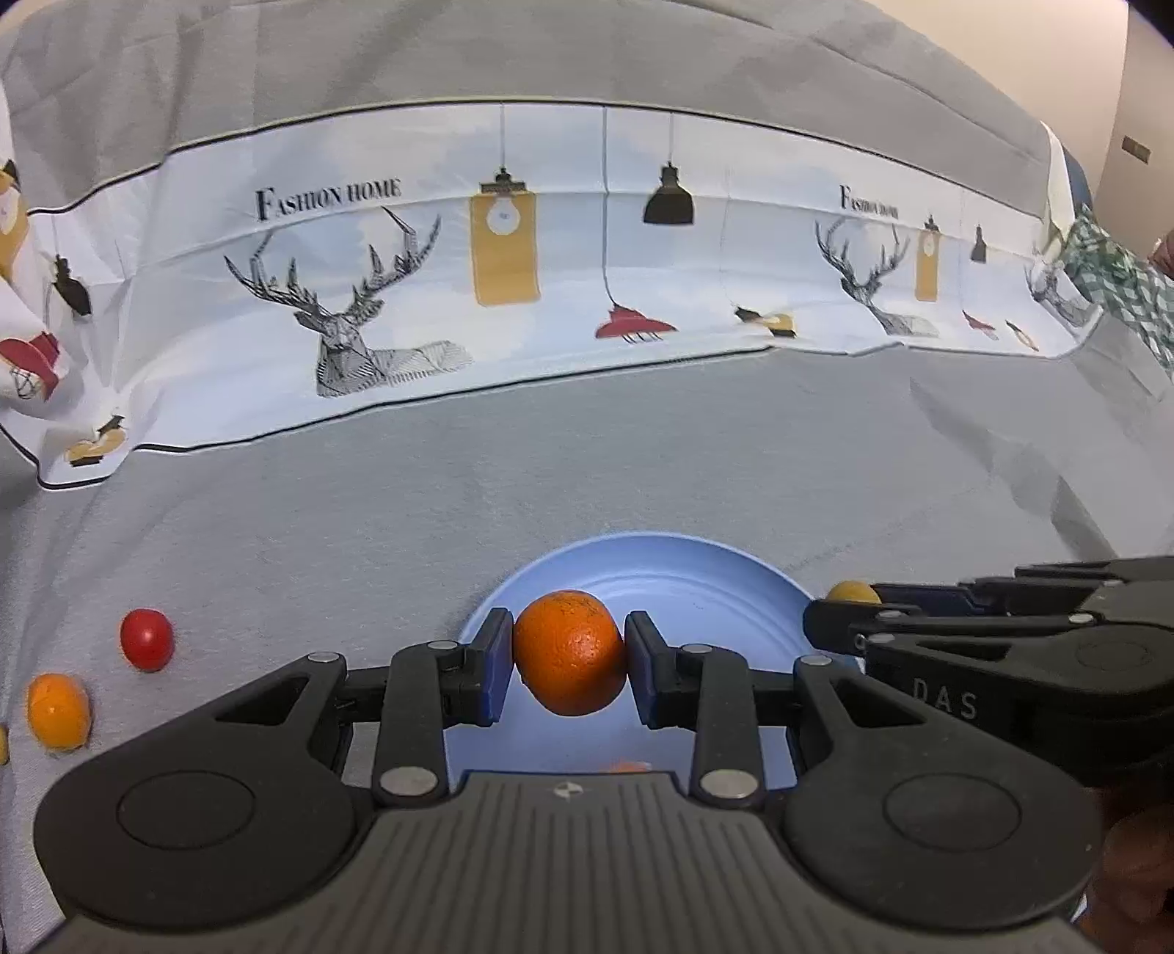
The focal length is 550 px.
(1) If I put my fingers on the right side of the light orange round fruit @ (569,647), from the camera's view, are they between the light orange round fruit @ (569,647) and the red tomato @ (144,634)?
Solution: no
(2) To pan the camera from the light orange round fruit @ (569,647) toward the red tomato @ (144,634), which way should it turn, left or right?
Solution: left
